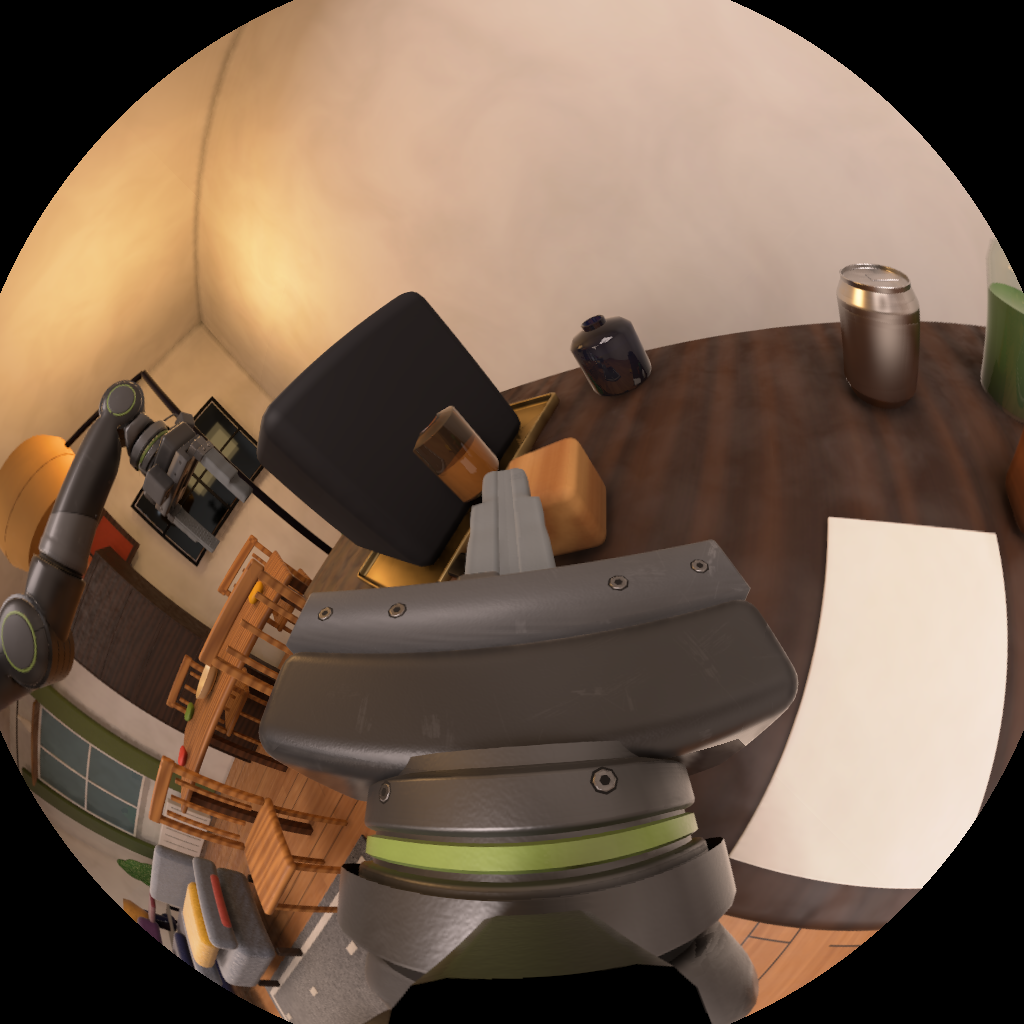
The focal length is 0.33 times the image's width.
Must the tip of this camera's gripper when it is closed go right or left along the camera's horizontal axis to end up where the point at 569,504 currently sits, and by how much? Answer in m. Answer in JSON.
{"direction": "right", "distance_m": 0.037}

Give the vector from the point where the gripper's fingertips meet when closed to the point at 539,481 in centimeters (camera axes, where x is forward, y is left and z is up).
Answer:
(4.7, -2.0, 0.7)

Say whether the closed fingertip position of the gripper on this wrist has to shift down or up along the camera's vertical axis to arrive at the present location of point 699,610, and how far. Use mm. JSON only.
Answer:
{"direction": "down", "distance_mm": 32}

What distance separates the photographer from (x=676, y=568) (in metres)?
0.071

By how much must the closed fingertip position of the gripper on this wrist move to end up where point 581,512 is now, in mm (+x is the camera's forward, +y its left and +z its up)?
(38, -45, -12)

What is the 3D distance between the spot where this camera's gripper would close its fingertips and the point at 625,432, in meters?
0.176

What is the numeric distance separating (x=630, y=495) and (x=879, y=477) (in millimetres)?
185

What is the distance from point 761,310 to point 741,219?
0.227 m

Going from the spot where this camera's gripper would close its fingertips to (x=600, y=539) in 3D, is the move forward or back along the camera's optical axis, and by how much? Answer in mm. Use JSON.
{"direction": "forward", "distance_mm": 55}

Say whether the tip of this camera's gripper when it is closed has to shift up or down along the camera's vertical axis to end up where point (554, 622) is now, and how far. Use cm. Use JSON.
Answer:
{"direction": "down", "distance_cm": 3.4}

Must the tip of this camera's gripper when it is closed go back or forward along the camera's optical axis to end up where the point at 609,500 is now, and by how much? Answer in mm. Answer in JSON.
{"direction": "forward", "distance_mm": 86}

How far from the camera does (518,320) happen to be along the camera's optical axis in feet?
3.010

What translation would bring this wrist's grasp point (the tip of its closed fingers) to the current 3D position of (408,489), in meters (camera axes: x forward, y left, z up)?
(0.130, 0.091, 0.009)

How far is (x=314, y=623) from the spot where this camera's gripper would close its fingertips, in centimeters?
11.1

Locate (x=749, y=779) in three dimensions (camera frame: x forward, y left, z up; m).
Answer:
(0.086, -0.103, -0.116)

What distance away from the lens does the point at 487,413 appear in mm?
357

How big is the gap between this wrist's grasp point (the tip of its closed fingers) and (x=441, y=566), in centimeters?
17.7

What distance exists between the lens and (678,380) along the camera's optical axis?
291mm

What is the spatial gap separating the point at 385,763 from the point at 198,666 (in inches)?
98.88

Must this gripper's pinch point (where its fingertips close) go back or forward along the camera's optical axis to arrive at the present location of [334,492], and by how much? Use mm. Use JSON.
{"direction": "forward", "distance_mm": 90}
